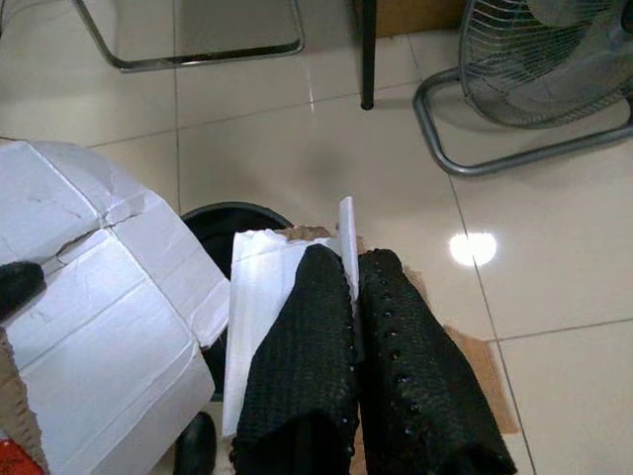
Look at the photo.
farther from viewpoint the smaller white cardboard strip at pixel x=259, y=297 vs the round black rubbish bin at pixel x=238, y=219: The round black rubbish bin.
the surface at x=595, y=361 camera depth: 65.0 cm.
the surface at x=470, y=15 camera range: 47.0 cm.
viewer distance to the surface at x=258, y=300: 10.6 cm.
